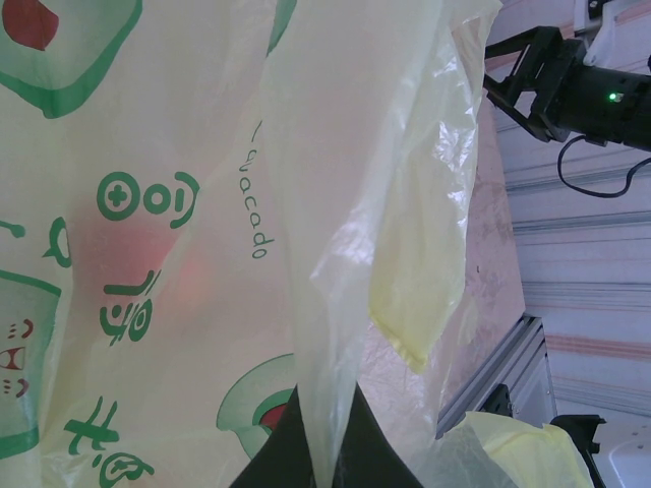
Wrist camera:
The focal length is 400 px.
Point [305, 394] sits 0.079 m from the camera.
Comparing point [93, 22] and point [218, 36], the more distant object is point [218, 36].
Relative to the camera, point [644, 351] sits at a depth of 0.644 m.
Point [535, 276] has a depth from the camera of 0.722 m.
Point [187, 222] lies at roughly 0.263 m from the camera.
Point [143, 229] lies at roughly 0.242 m from the camera.
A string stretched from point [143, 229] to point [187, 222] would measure 0.029 m.
